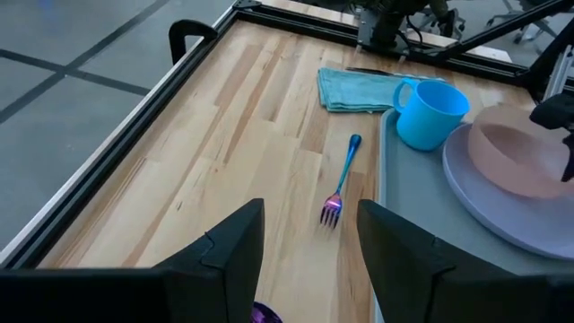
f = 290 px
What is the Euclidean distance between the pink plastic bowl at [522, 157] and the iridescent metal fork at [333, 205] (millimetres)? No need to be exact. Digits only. 375
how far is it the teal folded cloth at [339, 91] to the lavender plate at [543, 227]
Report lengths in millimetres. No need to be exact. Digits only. 399
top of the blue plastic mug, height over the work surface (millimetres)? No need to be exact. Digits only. 94
